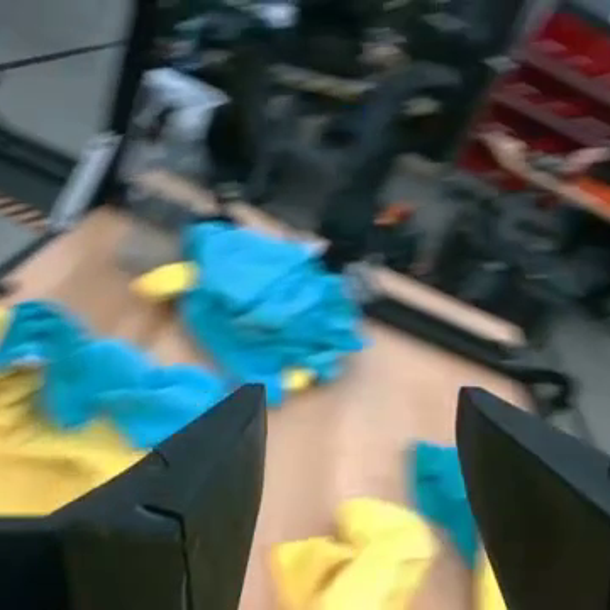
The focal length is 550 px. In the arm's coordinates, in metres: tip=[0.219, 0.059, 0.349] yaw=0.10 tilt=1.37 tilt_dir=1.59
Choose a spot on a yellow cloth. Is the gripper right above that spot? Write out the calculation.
Yellow cloth: pixel (351, 570)
Spot straight below the gripper: below the image
Gap right in the image ≈ 0.140 m
Gap up in the image ≈ 0.182 m
Image right, in the arm's axes = (cos(yaw), sin(yaw)) = (cos(0.10), sin(0.10)) = (0.995, 0.100)
Image up, in the arm's axes = (-sin(yaw), cos(yaw)) = (-0.100, 0.995)
Move = gap right * image right + gap up * image up = 0.140 * (0.995, 0.100) + 0.182 * (-0.100, 0.995) = (0.121, 0.195) m
New position = tip + move = (0.219, 0.059) + (0.121, 0.195) = (0.340, 0.254) m
Distance to move = sqrt(0.121^2 + 0.195^2) = 0.229 m
Lined up (within 0.02 m)? 0.229 >= 0.02, so no
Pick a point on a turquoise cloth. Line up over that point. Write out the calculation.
Turquoise cloth: pixel (107, 382)
Spot straight below the gripper: below the image
Gap right in the image ≈ -0.101 m
Gap up in the image ≈ 0.304 m
Image right, in the arm's axes = (cos(yaw), sin(yaw)) = (cos(0.10), sin(0.10)) = (0.995, 0.100)
Image up, in the arm's axes = (-sin(yaw), cos(yaw)) = (-0.100, 0.995)
Move = gap right * image right + gap up * image up = -0.101 * (0.995, 0.100) + 0.304 * (-0.100, 0.995) = (-0.131, 0.292) m
New position = tip + move = (0.219, 0.059) + (-0.131, 0.292) = (0.088, 0.351) m
Distance to move = sqrt((-0.131)^2 + 0.292^2) = 0.320 m
Lined up before the move (within 0.02 m)? 0.320 >= 0.02, so no
